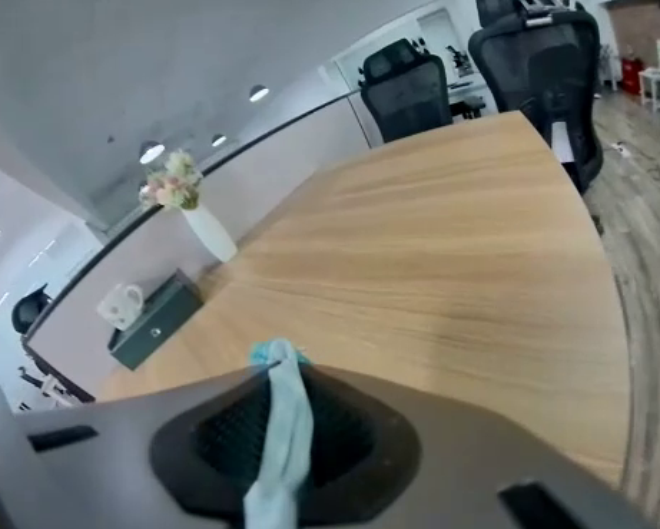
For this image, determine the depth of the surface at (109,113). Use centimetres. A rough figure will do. 205 cm
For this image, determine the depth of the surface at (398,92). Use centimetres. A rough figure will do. 104 cm
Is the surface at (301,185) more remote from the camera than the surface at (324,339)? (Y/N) Y
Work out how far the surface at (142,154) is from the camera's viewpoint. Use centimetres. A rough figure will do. 263 cm
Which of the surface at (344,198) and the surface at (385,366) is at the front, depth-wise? the surface at (385,366)
